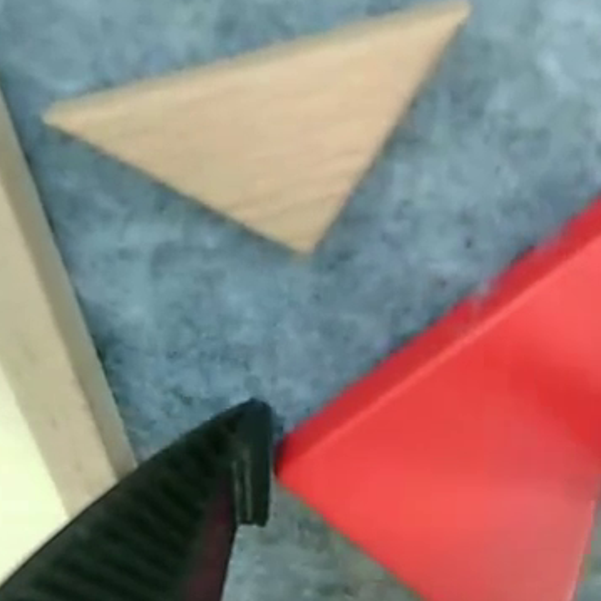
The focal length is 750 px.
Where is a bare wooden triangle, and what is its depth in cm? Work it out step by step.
Position in the image: (272, 136)
Edges: (254, 52), (307, 253)
Apparent size = √((307 − 254)² + (253 − 52)²) = 208 px
Physical size ≈ 2.4 cm
Distance = focal length × physical size / apparent size = 750 × 2.4 / 208 = 8.7 cm
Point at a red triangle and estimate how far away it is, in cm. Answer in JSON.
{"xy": [498, 439], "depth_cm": 10.6}
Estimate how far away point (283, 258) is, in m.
0.101
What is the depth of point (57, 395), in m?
0.101
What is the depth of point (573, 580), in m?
0.119
